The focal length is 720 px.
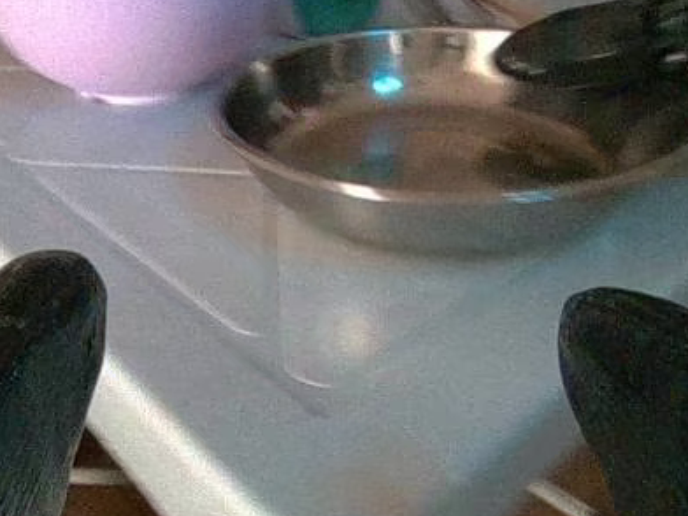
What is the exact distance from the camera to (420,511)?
143 millimetres

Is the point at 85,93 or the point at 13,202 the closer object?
the point at 13,202

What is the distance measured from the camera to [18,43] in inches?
11.26

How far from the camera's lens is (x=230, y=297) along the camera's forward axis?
0.659ft

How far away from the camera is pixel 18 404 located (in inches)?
2.62

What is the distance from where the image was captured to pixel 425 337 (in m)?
0.189

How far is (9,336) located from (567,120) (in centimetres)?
24.9

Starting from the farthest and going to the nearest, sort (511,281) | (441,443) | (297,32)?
(297,32) → (511,281) → (441,443)

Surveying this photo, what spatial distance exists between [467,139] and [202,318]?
0.462 ft

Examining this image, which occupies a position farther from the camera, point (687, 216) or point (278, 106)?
point (278, 106)

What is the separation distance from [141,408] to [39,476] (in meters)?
0.099

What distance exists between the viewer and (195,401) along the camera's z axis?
16.6 centimetres

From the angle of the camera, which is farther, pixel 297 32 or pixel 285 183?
pixel 297 32

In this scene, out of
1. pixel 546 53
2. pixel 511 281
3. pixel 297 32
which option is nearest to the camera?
pixel 511 281

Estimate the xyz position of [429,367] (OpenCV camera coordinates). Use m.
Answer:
(0.021, 0.027, 0.179)

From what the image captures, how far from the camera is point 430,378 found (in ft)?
0.577

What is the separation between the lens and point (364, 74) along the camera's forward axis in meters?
0.312

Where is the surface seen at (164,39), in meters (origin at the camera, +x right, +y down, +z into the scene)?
(-0.071, -0.086, 0.274)

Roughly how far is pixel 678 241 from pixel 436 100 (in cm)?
12.1

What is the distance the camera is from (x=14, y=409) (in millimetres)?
66

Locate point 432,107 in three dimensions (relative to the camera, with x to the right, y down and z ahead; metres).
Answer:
(0.037, -0.064, 0.305)

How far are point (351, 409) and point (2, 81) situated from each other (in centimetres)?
27.4

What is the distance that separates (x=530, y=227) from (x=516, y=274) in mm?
14
